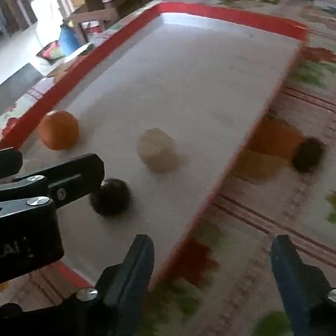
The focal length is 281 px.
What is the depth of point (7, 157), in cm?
14.9
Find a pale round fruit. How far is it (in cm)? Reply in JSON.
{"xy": [158, 150], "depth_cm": 17.8}
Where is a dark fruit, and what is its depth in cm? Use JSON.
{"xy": [110, 198], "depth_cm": 17.2}
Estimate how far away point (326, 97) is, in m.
0.23
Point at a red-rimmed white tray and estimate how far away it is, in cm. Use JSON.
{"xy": [225, 13], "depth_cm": 28.9}
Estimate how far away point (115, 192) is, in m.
0.17
